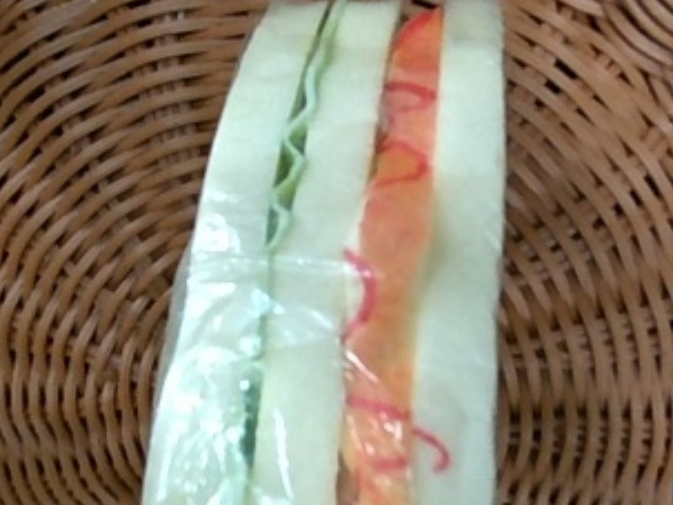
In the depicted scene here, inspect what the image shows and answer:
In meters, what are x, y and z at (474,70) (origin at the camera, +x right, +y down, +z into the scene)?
(0.024, -0.032, 0.152)

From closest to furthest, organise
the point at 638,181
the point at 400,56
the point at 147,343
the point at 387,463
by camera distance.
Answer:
the point at 387,463 < the point at 400,56 < the point at 638,181 < the point at 147,343

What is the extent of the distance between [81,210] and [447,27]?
0.318 feet

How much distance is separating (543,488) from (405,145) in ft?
0.345

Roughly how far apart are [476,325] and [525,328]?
0.236ft

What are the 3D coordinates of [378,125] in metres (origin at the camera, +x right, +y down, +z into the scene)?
(0.007, -0.021, 0.144)

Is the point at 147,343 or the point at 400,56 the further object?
the point at 147,343

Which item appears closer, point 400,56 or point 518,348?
point 400,56

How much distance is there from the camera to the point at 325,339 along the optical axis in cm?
12.5

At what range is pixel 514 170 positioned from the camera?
0.188 metres

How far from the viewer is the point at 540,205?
0.622 ft

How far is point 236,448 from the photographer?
0.396 feet

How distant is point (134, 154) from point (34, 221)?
2.9 centimetres

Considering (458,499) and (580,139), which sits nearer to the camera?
(458,499)

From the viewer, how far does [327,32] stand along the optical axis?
6.27 inches

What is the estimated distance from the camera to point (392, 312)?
0.127m

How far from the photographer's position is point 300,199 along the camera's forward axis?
0.137m

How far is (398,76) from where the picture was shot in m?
0.151

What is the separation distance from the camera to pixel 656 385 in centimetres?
19.4

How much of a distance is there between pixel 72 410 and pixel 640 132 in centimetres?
15.0

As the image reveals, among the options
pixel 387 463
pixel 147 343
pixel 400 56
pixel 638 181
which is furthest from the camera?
pixel 147 343

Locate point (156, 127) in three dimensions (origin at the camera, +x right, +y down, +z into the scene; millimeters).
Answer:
(-40, -28, 197)
